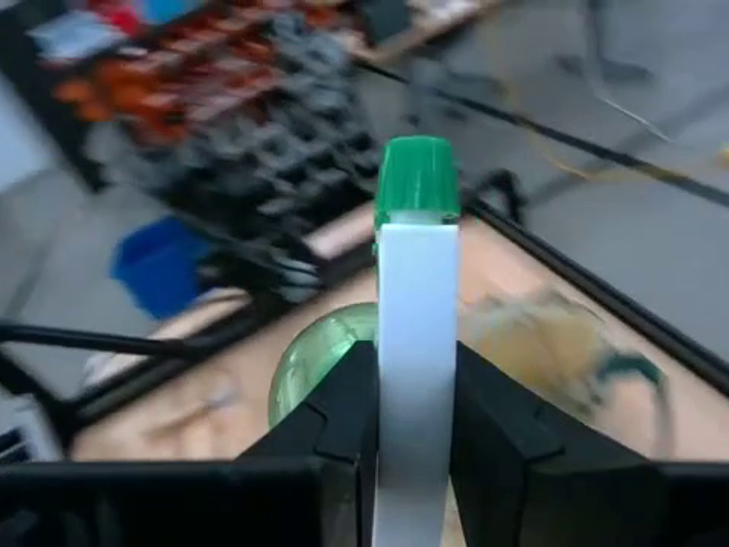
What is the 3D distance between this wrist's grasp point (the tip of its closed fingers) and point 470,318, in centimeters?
36.1

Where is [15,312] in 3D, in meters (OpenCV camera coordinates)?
(-2.289, 0.255, 3.138)

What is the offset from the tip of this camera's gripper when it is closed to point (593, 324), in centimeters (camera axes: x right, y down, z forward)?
(17.8, 2.3, 29.2)

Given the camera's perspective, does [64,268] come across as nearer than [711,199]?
No

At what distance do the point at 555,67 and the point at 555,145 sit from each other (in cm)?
101.5

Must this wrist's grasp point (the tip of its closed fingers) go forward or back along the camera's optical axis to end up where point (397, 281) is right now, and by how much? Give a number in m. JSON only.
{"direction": "back", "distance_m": 0.023}

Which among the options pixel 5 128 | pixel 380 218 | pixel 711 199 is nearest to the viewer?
pixel 380 218

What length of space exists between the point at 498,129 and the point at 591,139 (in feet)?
1.894

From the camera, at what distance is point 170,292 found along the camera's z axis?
2352 mm

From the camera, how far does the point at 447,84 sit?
11.281 ft

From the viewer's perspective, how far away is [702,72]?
8.258ft

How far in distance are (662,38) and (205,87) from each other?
268.6 centimetres

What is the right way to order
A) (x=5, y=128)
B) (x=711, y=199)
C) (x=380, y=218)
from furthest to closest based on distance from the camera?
(x=5, y=128)
(x=711, y=199)
(x=380, y=218)

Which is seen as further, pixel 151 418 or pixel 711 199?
pixel 711 199

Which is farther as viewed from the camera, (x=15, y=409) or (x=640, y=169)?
(x=640, y=169)

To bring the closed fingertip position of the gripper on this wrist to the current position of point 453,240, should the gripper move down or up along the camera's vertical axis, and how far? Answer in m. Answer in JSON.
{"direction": "up", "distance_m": 0.025}

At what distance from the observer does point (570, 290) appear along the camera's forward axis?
24.23 inches

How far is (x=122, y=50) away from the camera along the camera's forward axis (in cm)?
211.3

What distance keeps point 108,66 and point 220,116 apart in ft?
1.869

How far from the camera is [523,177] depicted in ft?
7.872

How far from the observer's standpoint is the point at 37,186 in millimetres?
5127

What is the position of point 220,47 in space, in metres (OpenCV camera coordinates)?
(-0.612, -0.961, 2.067)

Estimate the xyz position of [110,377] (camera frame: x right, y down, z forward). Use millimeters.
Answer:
(-428, 175, 808)

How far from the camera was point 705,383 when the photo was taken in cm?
46.8

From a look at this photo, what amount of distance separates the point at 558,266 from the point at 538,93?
2.755m

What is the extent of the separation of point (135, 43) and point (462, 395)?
2407 millimetres

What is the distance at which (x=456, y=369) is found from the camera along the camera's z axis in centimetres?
8.8
